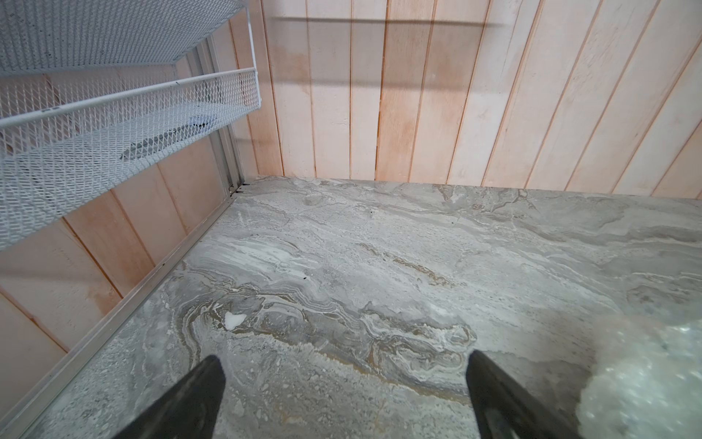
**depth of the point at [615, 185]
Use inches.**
16.7 in.

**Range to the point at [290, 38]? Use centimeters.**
36.4 cm.

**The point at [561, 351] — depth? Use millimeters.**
209 mm.

